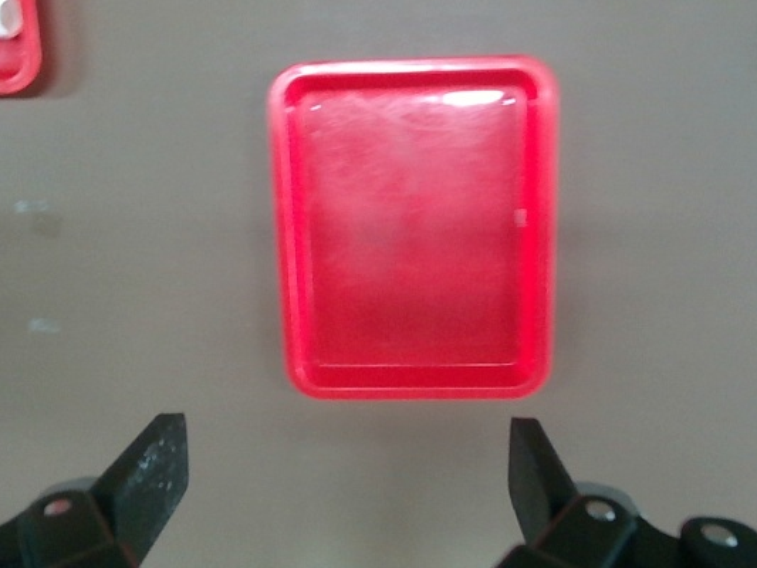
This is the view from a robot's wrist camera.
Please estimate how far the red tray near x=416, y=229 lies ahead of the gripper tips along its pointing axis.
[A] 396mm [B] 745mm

A

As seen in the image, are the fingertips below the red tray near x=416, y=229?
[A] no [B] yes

B

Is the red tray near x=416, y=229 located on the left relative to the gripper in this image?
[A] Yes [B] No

B

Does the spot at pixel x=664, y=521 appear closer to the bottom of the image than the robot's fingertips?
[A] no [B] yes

B

